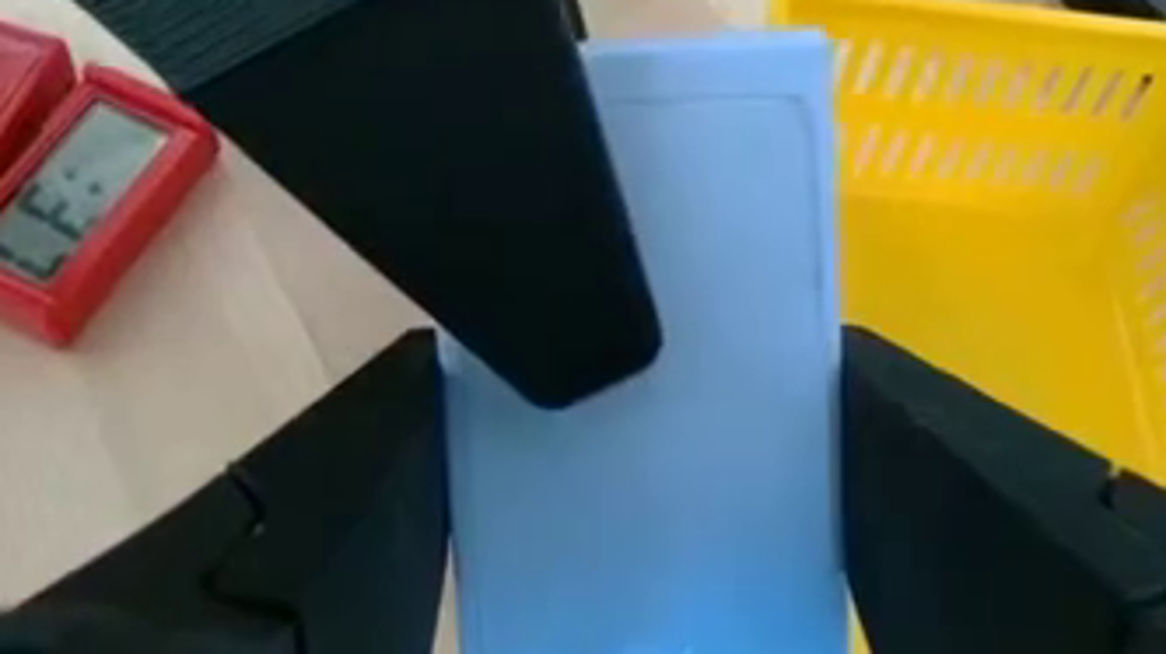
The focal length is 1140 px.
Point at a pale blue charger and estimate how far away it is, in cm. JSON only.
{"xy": [642, 501], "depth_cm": 9.4}
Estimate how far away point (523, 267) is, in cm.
8.8
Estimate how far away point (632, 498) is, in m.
0.09
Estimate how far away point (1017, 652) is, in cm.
7.0
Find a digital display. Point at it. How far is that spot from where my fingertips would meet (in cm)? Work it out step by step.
Where the fingertips would meet: pixel (653, 379), depth ≈ 10.9 cm
Digital display: pixel (106, 152), depth ≈ 26.0 cm
Ahead = object depth - fingertip depth = 26.0 - 10.9 = 15.1 cm
Right of the fingertips ≈ -11.0 cm
Down from the fingertips ≈ -2.6 cm
Total distance = sqrt(ahead^2 + right^2 + down^2) = sqrt(15.1^2 + (-11.0)^2 + (-2.6)^2) = 18.9 cm
